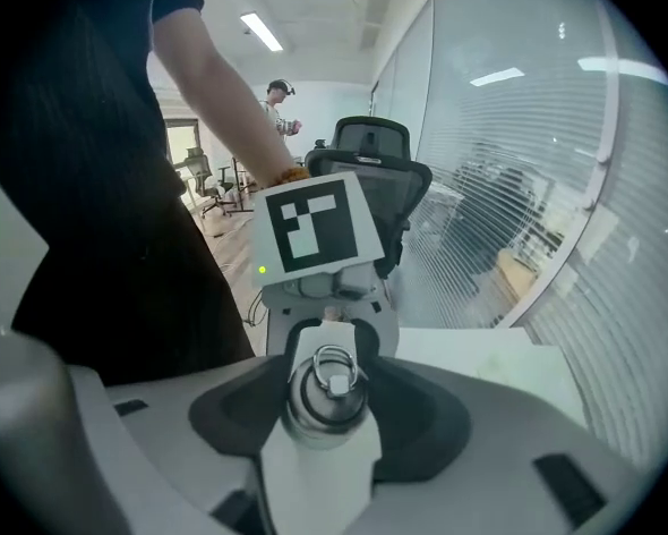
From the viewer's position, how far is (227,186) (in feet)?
8.562

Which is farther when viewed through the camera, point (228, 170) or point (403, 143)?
point (228, 170)

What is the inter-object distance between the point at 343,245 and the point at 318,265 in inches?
0.80

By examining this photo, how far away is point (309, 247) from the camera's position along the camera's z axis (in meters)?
0.105

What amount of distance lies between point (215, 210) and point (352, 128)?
3.492 meters

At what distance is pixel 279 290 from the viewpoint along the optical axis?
13.2 cm

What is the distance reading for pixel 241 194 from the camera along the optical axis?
118.33 inches

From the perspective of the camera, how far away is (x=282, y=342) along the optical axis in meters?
0.131

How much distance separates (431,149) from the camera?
2.677 ft

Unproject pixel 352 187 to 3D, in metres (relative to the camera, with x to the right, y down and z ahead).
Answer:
(0.012, -0.050, 0.102)

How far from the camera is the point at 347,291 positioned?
0.114m

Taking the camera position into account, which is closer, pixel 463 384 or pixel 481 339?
pixel 463 384

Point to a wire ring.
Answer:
(332, 370)

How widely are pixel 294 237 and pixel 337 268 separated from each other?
3.3 centimetres

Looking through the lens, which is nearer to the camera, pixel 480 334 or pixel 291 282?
pixel 291 282

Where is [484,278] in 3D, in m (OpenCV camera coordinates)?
(0.523, 0.034, 0.486)

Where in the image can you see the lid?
(327, 397)

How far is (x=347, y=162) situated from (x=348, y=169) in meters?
0.028

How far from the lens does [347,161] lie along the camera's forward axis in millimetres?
576
